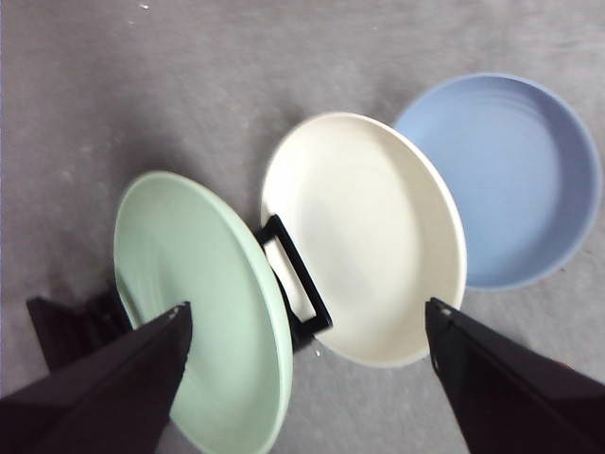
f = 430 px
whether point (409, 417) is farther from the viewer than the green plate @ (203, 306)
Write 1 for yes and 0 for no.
1
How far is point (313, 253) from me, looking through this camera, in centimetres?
around 39.4cm
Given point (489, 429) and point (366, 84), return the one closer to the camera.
point (489, 429)
